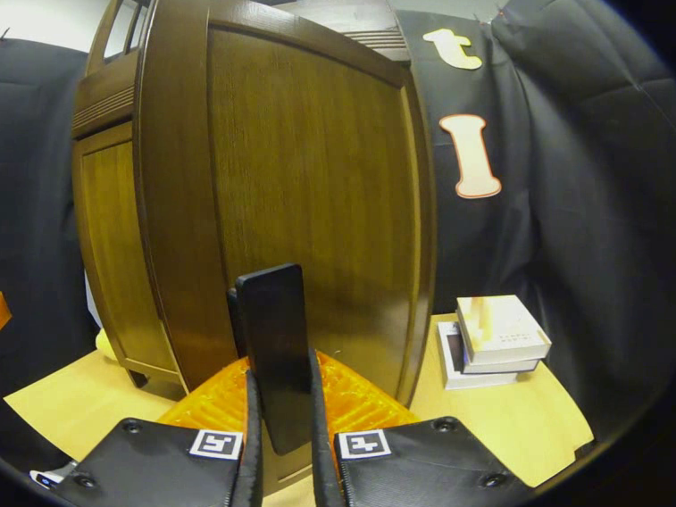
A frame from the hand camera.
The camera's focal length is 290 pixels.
Q: Let me know whether the surface at (153,135) is farther from the camera than 20 cm.
A: No.
Q: Would the surface at (272,147) be more than 10 cm from the camera in this shot?
A: Yes.
Q: Say the depth of the surface at (285,329).
A: Approximately 12.4 cm.
Q: Which one is more distant from the lens: the surface at (482,341) or the surface at (275,245)?
A: The surface at (482,341).
Q: From where the camera sits, does the surface at (426,369) lie nearer than the surface at (190,302)?
A: No.
